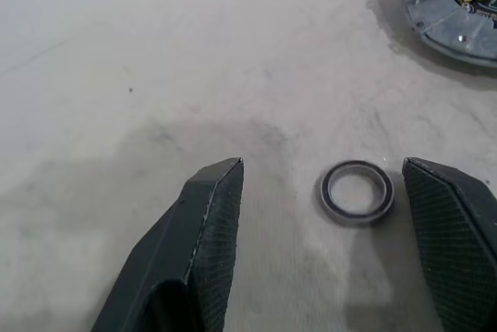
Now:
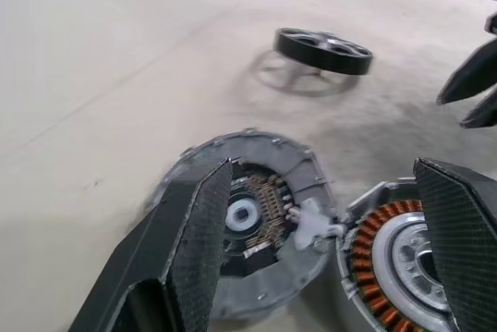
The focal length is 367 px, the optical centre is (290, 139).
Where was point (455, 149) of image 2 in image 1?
out of view
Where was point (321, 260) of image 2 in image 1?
out of view
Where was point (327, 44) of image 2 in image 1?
out of view
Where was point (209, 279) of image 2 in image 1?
on the gripper
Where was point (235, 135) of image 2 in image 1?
out of view
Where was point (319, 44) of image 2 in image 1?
out of view
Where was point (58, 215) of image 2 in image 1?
out of view
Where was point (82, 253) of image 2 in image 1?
[325, 18]
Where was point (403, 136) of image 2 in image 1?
out of view
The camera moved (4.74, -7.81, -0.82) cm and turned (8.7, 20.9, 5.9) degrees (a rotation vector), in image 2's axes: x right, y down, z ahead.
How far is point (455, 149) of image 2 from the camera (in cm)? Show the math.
Same point in image 1: out of view, so can't triangulate
Estimated depth ≈ 25.2 cm
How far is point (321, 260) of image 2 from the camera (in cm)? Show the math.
Same point in image 1: out of view, so can't triangulate
Estimated depth ≈ 14.7 cm
